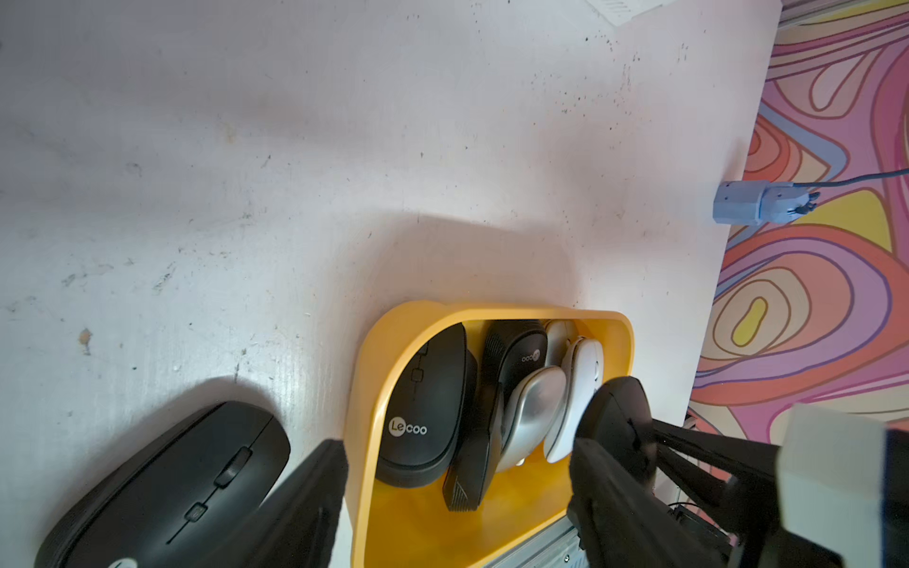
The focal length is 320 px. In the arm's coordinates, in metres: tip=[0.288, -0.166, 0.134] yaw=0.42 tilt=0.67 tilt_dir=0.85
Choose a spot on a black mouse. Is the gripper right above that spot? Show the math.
Black mouse: at (162, 510)
Going straight down, the gripper lands at: (375, 373)
Gap right in the picture: about -0.083 m
Gap up in the picture: about -0.049 m
Picture right, in the arm's axes = (cos(yaw), sin(yaw)) = (cos(0.42), sin(0.42)) = (0.913, 0.408)
Picture up, in the arm's axes = (-sin(yaw), cos(yaw)) = (-0.408, 0.913)
Move = gap right * picture right + gap up * picture up = -0.083 * (0.913, 0.408) + (-0.049) * (-0.408, 0.913) = (-0.056, -0.079) m
Goal = tip + move = (0.288, -0.166) + (-0.056, -0.079) = (0.232, -0.245) m
Distance to move = sqrt((-0.056)^2 + (-0.079)^2) = 0.097 m
Lined up (within 0.02 m)? 0.097 >= 0.02, so no
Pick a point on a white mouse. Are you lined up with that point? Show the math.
White mouse: at (582, 365)
Going straight down, the gripper lands at: (375, 373)
Gap right in the picture: about 0.191 m
Gap up in the picture: about -0.056 m (measured parallel to the ground, though from here the point appears above the landing spot)
Picture right, in the arm's axes = (cos(yaw), sin(yaw)) = (cos(0.42), sin(0.42)) = (0.913, 0.408)
Picture up, in the arm's axes = (-sin(yaw), cos(yaw)) = (-0.408, 0.913)
Move = gap right * picture right + gap up * picture up = 0.191 * (0.913, 0.408) + (-0.056) * (-0.408, 0.913) = (0.197, 0.027) m
Goal = tip + move = (0.288, -0.166) + (0.197, 0.027) = (0.485, -0.139) m
Distance to move = sqrt(0.197^2 + 0.027^2) = 0.199 m
Lined up (within 0.02 m)? 0.199 >= 0.02, so no
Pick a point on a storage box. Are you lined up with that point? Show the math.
Storage box: at (408, 531)
Going straight down, the gripper lands at: (375, 373)
Gap right in the picture: about 0.029 m
Gap up in the picture: about -0.127 m
Picture right, in the arm's axes = (cos(yaw), sin(yaw)) = (cos(0.42), sin(0.42)) = (0.913, 0.408)
Picture up, in the arm's axes = (-sin(yaw), cos(yaw)) = (-0.408, 0.913)
Move = gap right * picture right + gap up * picture up = 0.029 * (0.913, 0.408) + (-0.127) * (-0.408, 0.913) = (0.078, -0.104) m
Goal = tip + move = (0.288, -0.166) + (0.078, -0.104) = (0.366, -0.270) m
Distance to move = sqrt(0.078^2 + (-0.104)^2) = 0.130 m
Lined up (within 0.02 m)? 0.130 >= 0.02, so no
